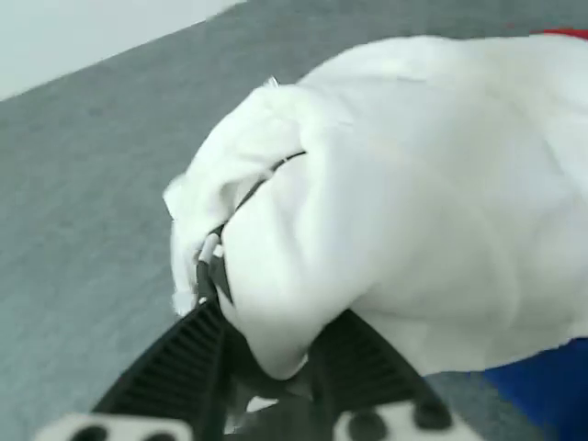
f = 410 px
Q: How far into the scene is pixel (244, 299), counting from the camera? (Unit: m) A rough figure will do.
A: 0.11 m
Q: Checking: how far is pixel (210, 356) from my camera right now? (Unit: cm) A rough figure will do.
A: 10 cm
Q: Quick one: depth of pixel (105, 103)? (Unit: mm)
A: 437 mm
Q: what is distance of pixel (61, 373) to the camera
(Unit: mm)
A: 381 mm
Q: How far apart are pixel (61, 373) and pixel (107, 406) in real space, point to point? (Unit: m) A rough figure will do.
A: 0.36 m
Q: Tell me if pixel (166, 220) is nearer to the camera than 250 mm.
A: no
